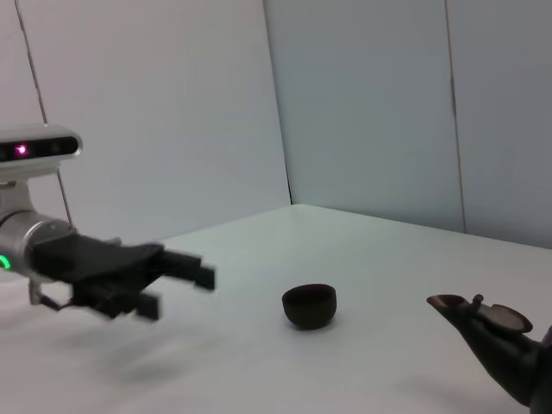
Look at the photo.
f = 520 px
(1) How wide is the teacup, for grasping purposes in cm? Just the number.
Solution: 4.9
